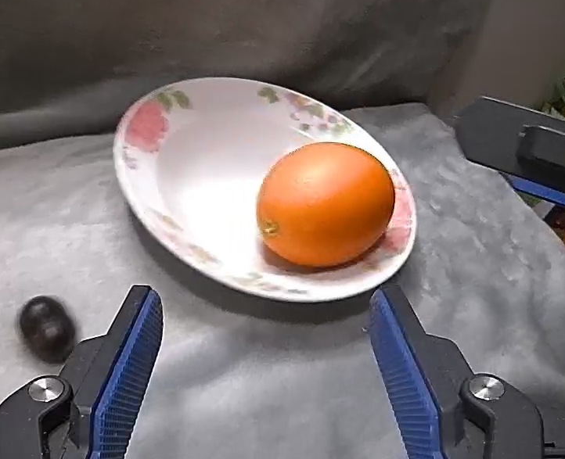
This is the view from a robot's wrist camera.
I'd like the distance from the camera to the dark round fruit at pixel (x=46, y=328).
~17.5 centimeters.

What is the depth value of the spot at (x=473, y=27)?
~41.9 centimeters.

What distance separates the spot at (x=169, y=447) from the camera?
~17.5 centimeters.

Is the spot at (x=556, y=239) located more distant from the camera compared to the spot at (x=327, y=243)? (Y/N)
Y.

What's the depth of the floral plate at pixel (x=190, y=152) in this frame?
~28.8 centimeters.

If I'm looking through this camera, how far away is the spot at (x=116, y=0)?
~23.8 centimeters.

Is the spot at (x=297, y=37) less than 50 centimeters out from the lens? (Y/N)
Y.

